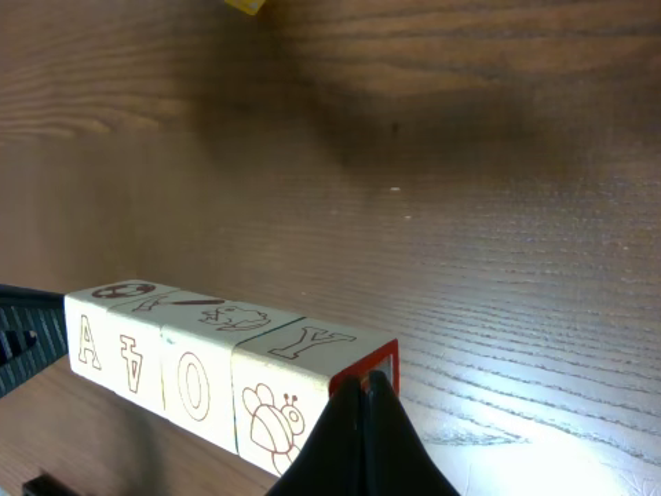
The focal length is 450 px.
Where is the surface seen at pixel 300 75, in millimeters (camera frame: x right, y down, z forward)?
(-18, -109, 283)

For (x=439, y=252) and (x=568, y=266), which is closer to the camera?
(x=568, y=266)

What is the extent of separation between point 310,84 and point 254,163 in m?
0.067

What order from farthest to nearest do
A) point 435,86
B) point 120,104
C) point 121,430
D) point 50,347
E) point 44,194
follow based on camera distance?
point 44,194, point 121,430, point 120,104, point 435,86, point 50,347

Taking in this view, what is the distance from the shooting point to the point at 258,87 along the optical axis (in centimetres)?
30.4

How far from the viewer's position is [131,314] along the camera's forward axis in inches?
5.50

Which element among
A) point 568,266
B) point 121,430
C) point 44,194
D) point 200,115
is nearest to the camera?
point 568,266

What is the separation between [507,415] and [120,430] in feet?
1.210

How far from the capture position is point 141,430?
0.414 metres

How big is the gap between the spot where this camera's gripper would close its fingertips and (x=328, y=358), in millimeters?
14

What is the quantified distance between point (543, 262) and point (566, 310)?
0.025m

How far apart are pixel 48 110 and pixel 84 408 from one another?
0.308 meters

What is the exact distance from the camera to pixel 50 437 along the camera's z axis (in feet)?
1.706

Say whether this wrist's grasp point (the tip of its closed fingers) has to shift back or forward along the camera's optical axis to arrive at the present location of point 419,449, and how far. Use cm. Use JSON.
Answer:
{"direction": "back", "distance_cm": 3.2}

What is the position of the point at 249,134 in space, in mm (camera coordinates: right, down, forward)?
(-55, -78, 311)

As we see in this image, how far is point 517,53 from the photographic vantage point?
0.208 meters

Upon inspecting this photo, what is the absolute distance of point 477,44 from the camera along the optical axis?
21.9 centimetres

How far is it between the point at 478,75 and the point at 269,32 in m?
0.148

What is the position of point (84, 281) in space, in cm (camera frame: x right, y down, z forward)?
(-24.1, 3.3, 45.0)

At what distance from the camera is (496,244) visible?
220mm

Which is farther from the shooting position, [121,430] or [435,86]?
[121,430]

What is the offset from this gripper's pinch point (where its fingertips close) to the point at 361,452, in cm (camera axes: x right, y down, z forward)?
(0.0, -0.2, -2.4)

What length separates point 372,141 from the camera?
0.256 meters

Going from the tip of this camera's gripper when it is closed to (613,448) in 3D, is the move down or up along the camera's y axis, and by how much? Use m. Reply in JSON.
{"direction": "down", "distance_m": 0.057}

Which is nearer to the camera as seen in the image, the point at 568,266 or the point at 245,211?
the point at 568,266

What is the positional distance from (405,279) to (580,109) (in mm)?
120

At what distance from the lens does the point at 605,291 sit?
0.194 m
